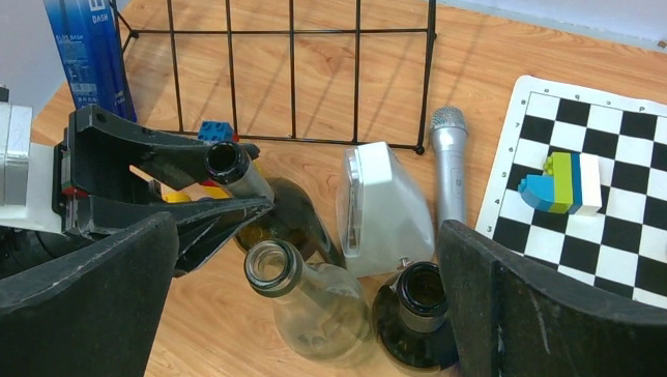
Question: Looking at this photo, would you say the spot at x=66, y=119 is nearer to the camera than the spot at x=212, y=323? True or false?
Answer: False

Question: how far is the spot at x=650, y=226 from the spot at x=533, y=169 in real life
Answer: About 13.5 centimeters, straight-line.

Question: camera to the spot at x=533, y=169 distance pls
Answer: Looks like 54.9 centimeters.

